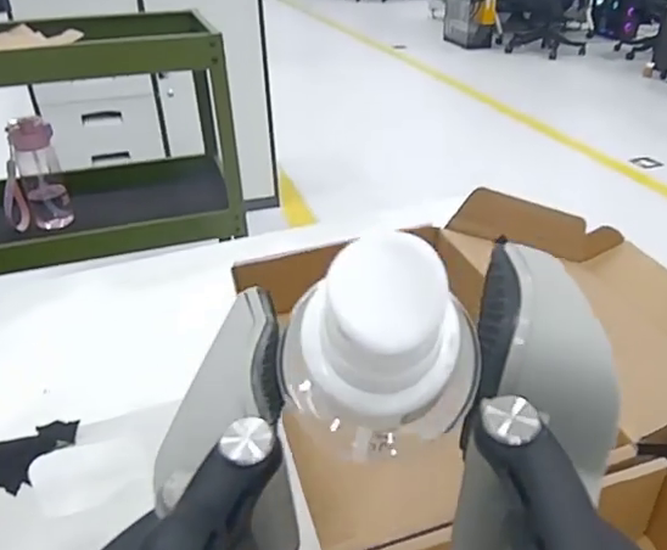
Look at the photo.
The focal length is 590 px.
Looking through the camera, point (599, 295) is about 0.573 m away.
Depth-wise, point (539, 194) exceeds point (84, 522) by 1.800 m.
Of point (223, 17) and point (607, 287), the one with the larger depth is point (223, 17).
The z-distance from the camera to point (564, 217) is 0.632 m.
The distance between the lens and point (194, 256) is 0.725 m.
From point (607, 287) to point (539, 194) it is 1.685 m.
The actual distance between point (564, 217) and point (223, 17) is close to 1.624 m.
